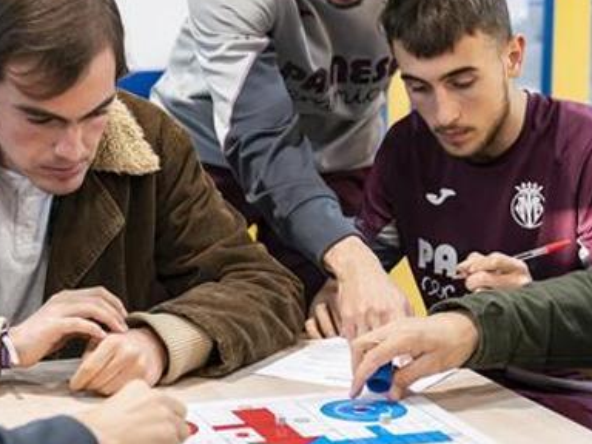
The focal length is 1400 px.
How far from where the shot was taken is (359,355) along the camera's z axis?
5.53 ft

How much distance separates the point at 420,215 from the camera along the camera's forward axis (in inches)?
94.7

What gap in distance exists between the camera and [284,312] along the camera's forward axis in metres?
2.01

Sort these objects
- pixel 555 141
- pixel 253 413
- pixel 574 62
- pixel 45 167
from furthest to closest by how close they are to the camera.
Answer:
1. pixel 574 62
2. pixel 555 141
3. pixel 45 167
4. pixel 253 413

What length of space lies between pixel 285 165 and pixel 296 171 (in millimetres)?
25

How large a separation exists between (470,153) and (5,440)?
124 cm

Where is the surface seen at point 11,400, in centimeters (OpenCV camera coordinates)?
(-35, 22, 173)

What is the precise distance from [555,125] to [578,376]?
17.9 inches

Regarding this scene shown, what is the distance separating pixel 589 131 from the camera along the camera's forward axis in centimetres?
228

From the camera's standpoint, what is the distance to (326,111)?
2721 millimetres

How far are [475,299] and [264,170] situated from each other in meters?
0.72

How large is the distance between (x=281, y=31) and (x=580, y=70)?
2.39m

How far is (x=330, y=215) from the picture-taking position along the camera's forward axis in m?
2.28

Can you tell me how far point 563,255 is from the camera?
222 centimetres

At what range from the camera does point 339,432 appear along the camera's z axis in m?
1.53

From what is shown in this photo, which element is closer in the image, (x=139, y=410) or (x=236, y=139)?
(x=139, y=410)

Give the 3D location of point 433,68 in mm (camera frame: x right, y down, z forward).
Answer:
(221, -246, 2250)

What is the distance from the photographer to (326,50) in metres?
2.64

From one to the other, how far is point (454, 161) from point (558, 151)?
185mm

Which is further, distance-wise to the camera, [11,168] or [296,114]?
[296,114]

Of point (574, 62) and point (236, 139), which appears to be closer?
point (236, 139)

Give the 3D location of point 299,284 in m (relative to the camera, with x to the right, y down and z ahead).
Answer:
(0.01, 0.09, 2.12)

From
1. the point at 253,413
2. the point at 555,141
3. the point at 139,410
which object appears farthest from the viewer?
the point at 555,141
